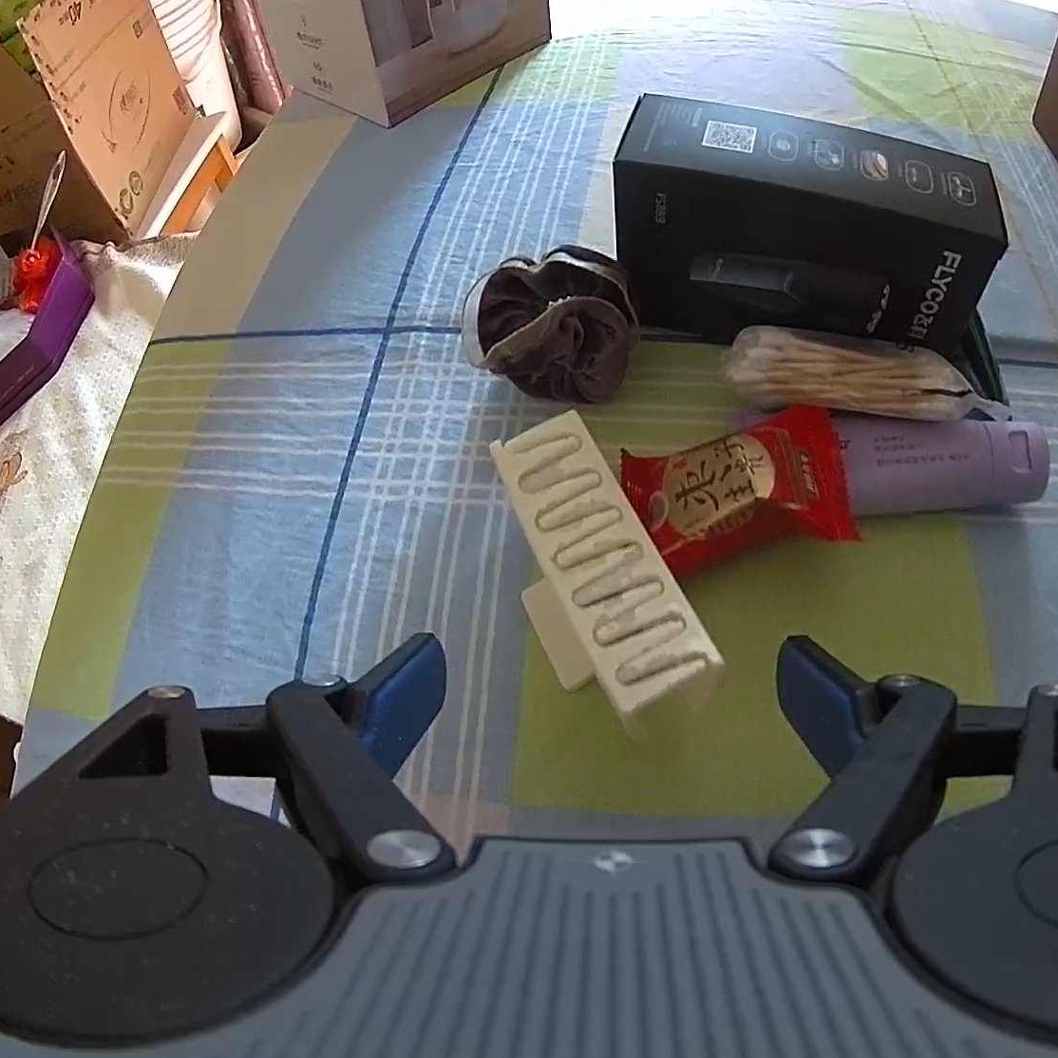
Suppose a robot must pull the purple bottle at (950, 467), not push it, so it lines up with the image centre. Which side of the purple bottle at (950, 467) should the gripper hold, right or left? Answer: left
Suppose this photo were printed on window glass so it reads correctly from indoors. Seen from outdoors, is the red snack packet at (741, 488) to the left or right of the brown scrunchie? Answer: left
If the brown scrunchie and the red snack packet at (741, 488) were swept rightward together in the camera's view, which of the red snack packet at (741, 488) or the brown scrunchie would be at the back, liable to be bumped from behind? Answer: the brown scrunchie
